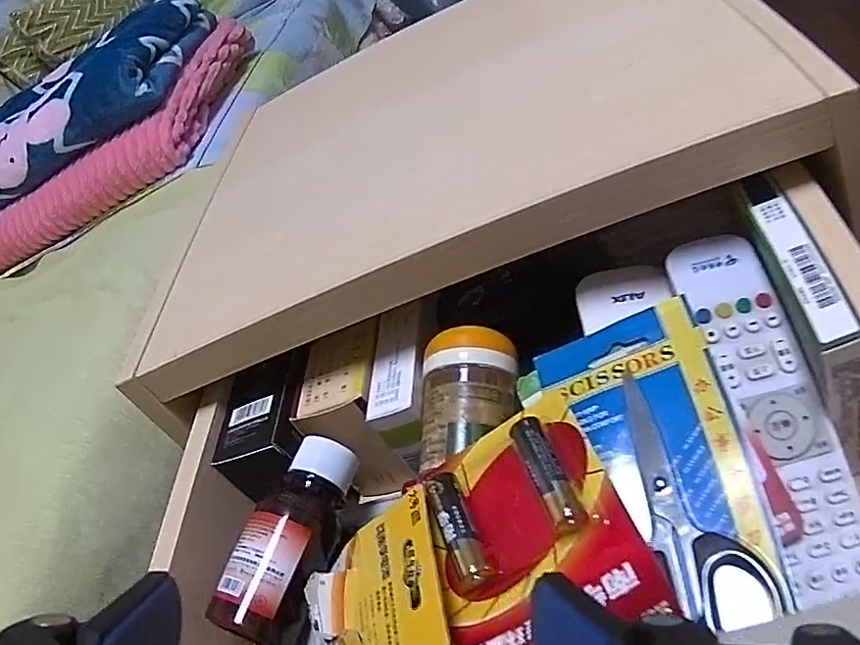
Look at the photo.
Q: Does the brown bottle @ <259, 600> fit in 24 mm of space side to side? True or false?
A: false
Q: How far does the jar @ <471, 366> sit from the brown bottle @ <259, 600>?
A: 137 mm
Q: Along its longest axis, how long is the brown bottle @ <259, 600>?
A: 100 mm
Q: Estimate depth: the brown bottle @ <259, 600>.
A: 306 mm
